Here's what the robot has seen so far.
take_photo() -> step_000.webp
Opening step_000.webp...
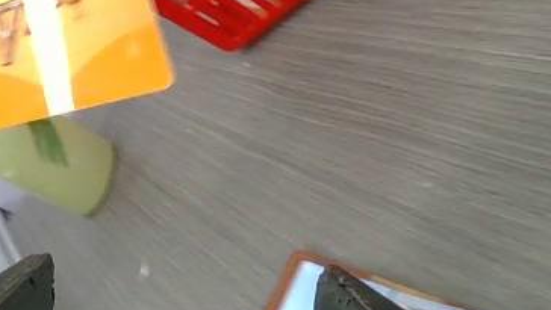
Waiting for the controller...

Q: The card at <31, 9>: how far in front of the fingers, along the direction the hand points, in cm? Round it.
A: Looks like 6 cm.
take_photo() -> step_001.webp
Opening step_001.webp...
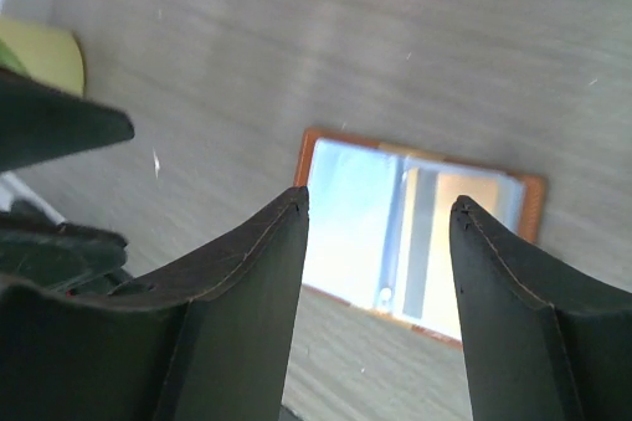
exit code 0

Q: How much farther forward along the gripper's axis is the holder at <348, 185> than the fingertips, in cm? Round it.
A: 9 cm forward.
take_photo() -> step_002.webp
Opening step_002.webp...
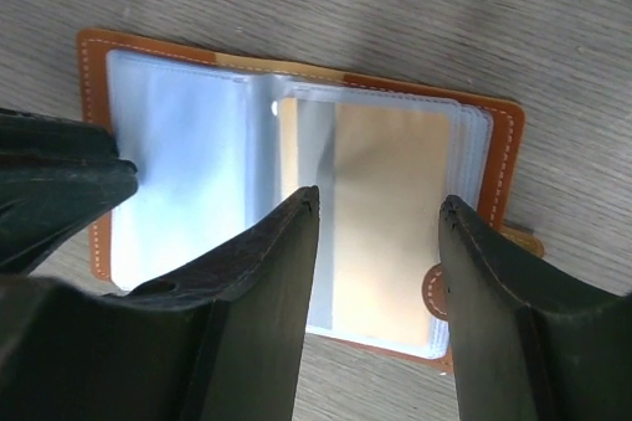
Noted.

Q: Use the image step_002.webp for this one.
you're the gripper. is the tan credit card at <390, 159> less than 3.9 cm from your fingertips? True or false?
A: true
